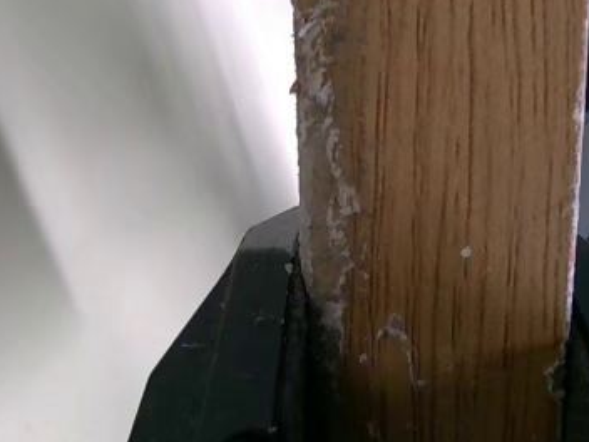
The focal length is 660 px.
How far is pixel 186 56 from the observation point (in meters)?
0.273

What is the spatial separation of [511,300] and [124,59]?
0.195m

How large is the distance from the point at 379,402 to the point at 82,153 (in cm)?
15.0

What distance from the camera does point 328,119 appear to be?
0.063 meters

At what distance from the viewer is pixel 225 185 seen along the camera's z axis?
0.277 metres

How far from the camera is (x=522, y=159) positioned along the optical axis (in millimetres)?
61

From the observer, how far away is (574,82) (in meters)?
0.060

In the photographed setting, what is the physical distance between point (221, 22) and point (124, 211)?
0.142m

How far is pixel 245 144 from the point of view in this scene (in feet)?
0.997

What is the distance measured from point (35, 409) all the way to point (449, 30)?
135 mm

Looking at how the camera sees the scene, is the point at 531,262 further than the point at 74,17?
No

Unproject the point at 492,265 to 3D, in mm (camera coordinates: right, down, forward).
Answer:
(19, 4, 63)

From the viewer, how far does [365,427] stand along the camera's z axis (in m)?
0.069

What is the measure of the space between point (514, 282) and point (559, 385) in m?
0.012

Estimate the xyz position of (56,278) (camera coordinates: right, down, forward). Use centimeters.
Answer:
(-6.0, 1.4, 17.2)

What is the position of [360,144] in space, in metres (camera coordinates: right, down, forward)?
(0.006, -0.007, 0.062)

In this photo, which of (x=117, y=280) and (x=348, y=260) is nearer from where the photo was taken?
(x=348, y=260)

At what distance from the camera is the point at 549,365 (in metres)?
0.065

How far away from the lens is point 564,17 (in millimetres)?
59
